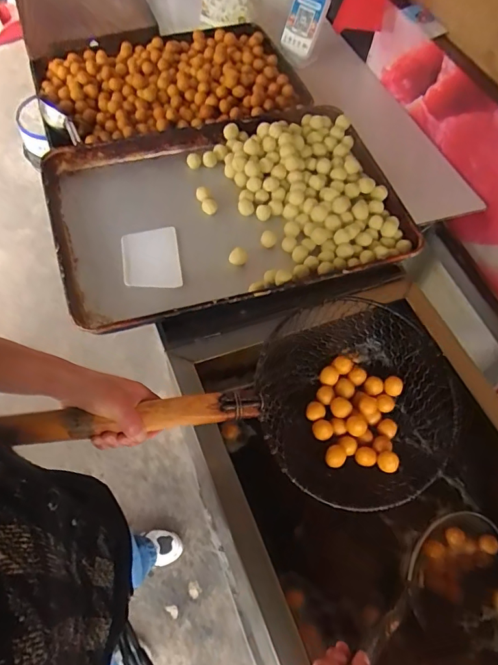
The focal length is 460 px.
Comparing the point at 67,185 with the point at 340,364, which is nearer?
the point at 340,364

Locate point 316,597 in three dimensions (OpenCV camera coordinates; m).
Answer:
(0.097, 0.384, 0.636)

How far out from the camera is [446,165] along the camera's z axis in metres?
1.126

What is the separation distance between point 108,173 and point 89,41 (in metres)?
0.532

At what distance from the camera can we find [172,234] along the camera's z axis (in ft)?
2.740

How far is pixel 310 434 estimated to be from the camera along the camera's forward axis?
66.8 cm

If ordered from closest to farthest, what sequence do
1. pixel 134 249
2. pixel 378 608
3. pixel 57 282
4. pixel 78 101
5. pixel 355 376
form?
pixel 378 608, pixel 355 376, pixel 134 249, pixel 78 101, pixel 57 282

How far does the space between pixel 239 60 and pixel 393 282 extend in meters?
0.745

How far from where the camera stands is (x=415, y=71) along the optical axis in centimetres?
116.5

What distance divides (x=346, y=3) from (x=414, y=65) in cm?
31.1

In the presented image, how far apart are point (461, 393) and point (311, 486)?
11.16 inches

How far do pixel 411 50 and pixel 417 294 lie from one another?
0.682 meters

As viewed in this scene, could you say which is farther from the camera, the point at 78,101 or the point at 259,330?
the point at 78,101

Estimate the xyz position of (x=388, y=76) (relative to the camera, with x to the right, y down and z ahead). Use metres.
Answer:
(0.356, -0.651, 1.247)

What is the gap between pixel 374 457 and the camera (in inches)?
25.69

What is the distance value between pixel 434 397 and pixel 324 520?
0.257 m

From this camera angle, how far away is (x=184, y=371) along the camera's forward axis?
0.719 metres

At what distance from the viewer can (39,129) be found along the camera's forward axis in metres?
2.052

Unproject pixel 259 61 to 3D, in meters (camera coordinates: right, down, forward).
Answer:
(0.024, -0.690, 1.234)

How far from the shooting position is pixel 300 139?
3.115ft

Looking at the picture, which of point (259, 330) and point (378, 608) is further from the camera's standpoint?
point (259, 330)

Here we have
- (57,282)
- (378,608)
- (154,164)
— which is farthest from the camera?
(57,282)

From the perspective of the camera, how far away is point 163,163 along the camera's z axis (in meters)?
0.943
